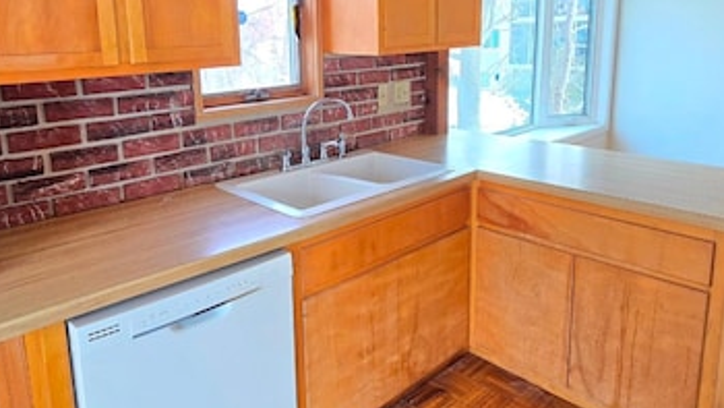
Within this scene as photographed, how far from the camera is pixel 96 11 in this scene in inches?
51.2

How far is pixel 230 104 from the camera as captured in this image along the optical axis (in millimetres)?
1987

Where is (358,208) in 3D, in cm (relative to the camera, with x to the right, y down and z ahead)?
(-1, 1, 171)

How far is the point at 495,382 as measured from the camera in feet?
7.63

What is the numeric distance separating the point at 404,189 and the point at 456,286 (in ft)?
1.78

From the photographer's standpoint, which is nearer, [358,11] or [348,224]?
[348,224]

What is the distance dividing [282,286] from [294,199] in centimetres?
66

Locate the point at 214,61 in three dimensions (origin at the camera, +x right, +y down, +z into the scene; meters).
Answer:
(-0.44, -0.43, 1.56)

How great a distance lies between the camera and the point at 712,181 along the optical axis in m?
1.88

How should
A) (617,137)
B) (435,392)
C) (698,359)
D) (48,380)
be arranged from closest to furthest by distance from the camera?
1. (48,380)
2. (698,359)
3. (435,392)
4. (617,137)

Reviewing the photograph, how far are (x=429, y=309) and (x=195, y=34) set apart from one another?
1.28m

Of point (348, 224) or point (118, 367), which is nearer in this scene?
point (118, 367)

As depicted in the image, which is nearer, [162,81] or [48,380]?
[48,380]

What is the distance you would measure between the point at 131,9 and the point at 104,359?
0.85 metres

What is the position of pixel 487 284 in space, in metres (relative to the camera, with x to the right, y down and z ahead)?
(0.49, 0.31, 2.24)

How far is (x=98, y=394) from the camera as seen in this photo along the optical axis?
4.02 feet

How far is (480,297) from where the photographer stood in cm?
227

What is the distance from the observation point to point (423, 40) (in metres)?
2.23

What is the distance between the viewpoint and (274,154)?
214 cm

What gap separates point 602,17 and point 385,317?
11.2ft

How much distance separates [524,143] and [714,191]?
0.88 metres

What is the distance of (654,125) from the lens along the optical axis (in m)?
4.33

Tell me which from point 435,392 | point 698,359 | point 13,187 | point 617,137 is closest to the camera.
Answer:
point 13,187
